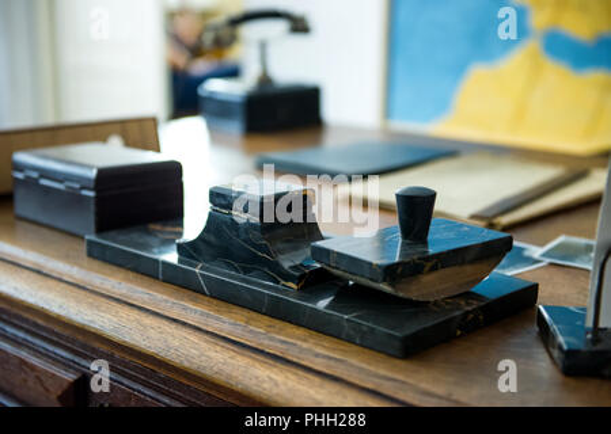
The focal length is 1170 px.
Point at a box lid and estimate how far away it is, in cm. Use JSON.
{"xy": [97, 166], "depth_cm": 102.5}
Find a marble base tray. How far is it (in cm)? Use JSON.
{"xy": [319, 299], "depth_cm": 85.0}
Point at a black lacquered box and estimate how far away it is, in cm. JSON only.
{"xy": [95, 187], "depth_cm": 101.7}
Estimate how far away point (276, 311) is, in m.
0.862
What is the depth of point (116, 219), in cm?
103.7
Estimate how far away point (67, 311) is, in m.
0.913
